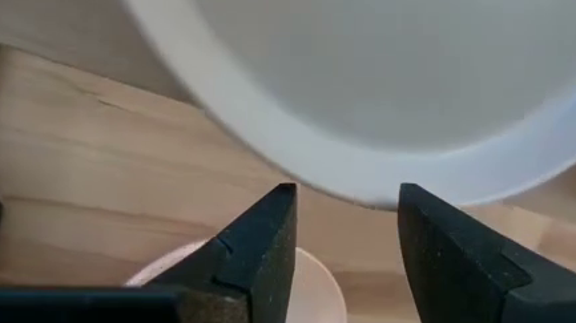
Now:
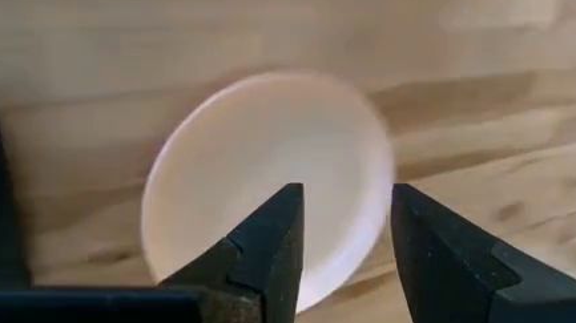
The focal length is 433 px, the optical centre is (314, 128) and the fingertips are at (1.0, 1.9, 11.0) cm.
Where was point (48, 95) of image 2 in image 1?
[56, 198]
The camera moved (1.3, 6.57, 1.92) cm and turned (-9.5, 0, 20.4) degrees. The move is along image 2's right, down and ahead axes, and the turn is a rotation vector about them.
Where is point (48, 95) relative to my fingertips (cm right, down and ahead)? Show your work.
Same point in image 1: (56, 198)
Lens distortion: small
With the camera's turn undone = (56, 198) rotated by (9.5, 0, -20.4) degrees = (90, 210)
Disparity in y = 210 − 95 = 115 px
Pixels from centre = 210 − 128 = 82 px
Depth = (focal length × move down − pixels from centre × move ahead) / disparity = (433 × 6.57 − 82 × 1.92) / 115 = (2844.81 − 157.44) / 115 = 2687.37 / 115 = 23.4 cm
Right of the camera ≈ -14.6 cm
Down from the camera ≈ -1.8 cm
Offset = (right, down, depth) − fingertips = (-14.6, -1.8, 23.4) − (1.0, 1.9, 11.0) = (-15.6, -3.7, 12.4) cm
If I closed now, would that point be between the fingertips? no
